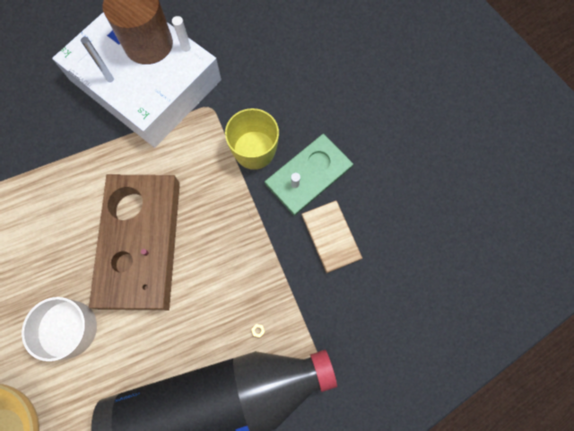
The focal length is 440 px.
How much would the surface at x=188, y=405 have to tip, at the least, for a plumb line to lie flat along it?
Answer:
75 degrees
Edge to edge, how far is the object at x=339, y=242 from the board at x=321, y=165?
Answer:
4 millimetres
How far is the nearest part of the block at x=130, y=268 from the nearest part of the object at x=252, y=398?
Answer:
56 millimetres
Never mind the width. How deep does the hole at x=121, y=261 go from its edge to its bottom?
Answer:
13 millimetres
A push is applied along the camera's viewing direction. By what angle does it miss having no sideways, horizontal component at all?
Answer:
16 degrees
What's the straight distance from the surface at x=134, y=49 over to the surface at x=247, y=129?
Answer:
126 millimetres
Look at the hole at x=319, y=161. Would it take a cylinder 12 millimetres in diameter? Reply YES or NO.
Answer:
YES
